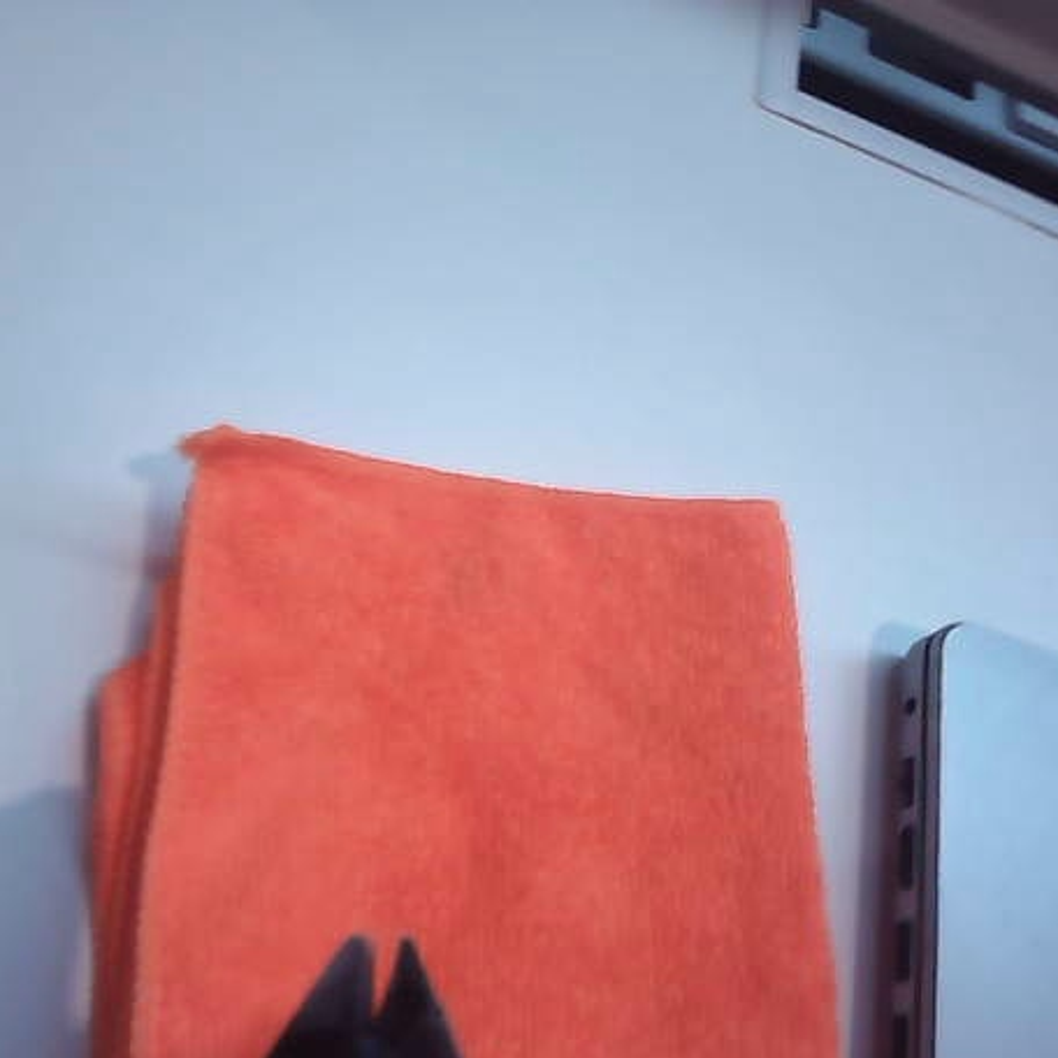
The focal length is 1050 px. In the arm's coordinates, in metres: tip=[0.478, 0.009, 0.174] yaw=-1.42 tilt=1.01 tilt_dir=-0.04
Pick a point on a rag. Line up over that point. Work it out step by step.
Rag: at (488, 769)
Where the gripper would land: (232, 1040)
Error right in the picture ≈ 0.048 m
Error up in the picture ≈ 0.056 m
Picture right, in the arm's axes = (cos(yaw), sin(yaw)) = (cos(-1.42), sin(-1.42)) = (0.150, -0.989)
Picture up, in the arm's axes = (-sin(yaw), cos(yaw)) = (0.989, 0.150)
Move = error right × picture right + error up × picture up = 0.048 × (0.150, -0.989) + 0.056 × (0.989, 0.150) = (0.063, -0.039) m
Target = tip + move = (0.478, 0.009) + (0.063, -0.039) = (0.541, -0.030) m
Distance to move = √(0.063² + (-0.039)²) = 0.074 m
Lined up before the move (within 0.02 m)? 0.074 ≥ 0.02, so no
